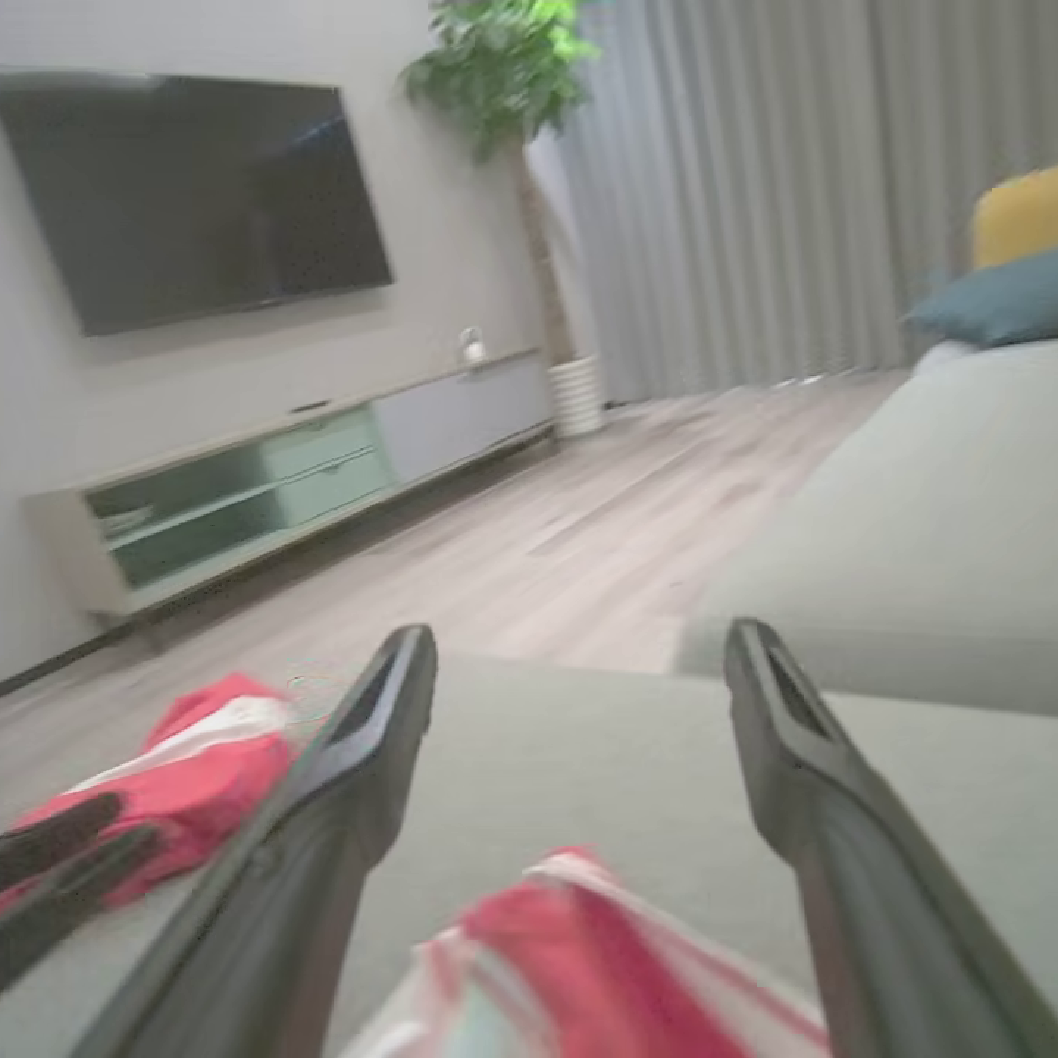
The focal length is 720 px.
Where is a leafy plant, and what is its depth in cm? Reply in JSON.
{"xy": [500, 71], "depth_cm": 297.8}
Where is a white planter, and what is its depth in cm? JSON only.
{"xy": [572, 376], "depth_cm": 349.0}
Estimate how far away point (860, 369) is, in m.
3.492
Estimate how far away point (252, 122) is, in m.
2.437
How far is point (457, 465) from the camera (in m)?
2.877
